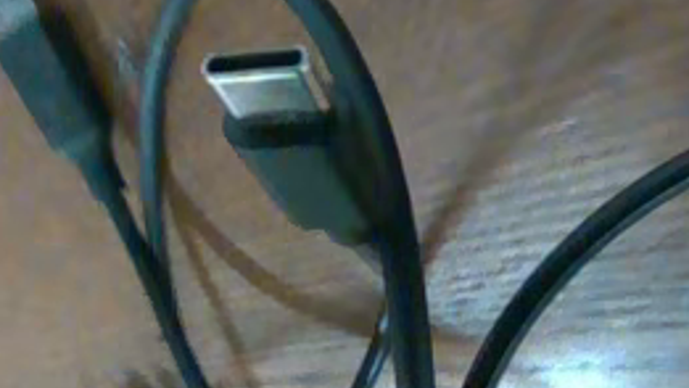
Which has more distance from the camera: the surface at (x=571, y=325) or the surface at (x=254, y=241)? the surface at (x=254, y=241)
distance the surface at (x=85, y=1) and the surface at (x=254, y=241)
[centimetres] 5.6 centimetres
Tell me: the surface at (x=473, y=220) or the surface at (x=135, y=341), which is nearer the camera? the surface at (x=473, y=220)
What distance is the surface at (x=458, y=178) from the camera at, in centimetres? 12.2 centimetres
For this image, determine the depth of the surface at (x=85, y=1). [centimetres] 16.9 centimetres
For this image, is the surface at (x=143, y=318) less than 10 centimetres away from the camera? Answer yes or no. no
